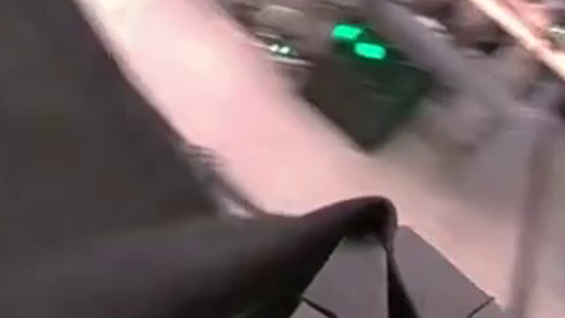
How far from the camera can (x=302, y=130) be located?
9.514ft

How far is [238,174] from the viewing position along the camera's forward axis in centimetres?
241.6

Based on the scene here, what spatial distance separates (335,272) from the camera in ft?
0.277

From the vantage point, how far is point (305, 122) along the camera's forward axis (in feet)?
9.724

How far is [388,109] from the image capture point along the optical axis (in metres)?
2.939

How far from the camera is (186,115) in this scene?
8.188 ft

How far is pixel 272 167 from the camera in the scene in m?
2.561

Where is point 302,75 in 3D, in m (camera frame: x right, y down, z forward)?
(0.103, -0.425, 3.094)

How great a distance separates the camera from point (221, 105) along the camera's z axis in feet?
8.751

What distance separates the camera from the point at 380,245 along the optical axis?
0.095m

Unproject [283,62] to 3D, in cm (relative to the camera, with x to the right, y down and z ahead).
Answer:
(0.8, -50.8, 320.3)
